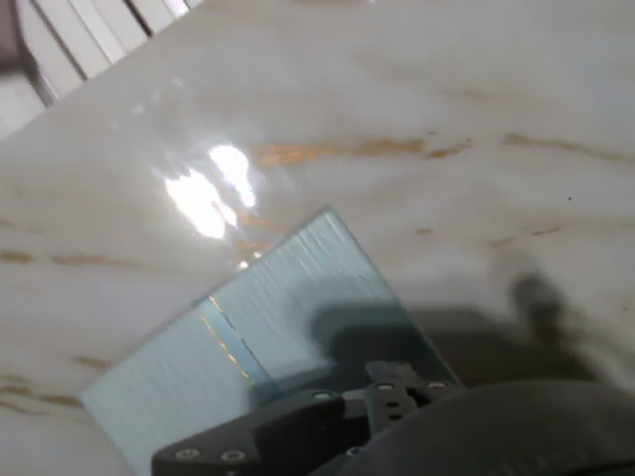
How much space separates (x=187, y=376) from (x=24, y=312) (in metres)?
0.13

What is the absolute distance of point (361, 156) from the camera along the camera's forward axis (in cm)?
35.8

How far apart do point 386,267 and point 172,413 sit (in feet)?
0.49

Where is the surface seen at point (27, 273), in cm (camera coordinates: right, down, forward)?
(-16.9, 2.0, 34.2)

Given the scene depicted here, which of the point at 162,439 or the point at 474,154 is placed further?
the point at 474,154

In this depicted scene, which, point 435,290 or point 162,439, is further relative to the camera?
point 435,290

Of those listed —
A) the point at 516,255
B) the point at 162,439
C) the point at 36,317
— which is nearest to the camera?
the point at 162,439

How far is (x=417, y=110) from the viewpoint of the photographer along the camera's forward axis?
1.182ft

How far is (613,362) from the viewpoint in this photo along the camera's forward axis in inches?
14.54

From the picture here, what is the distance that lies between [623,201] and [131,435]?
30.8 centimetres

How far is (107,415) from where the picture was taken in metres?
0.27

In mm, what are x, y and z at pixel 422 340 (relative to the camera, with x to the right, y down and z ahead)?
(49, 48, 284)

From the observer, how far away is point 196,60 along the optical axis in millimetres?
350

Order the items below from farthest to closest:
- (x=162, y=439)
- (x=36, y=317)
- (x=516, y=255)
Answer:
(x=516, y=255)
(x=36, y=317)
(x=162, y=439)

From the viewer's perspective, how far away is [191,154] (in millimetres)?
349

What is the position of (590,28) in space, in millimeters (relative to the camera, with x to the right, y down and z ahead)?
(163, -126, 370)

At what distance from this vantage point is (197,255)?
34.9 centimetres

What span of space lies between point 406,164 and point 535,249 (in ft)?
0.30

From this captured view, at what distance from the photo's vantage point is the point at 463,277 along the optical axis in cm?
36.2

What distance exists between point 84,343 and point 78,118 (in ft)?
0.43

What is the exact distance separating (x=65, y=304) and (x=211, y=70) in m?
0.16

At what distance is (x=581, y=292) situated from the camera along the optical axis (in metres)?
0.37

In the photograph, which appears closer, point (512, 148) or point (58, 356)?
point (58, 356)
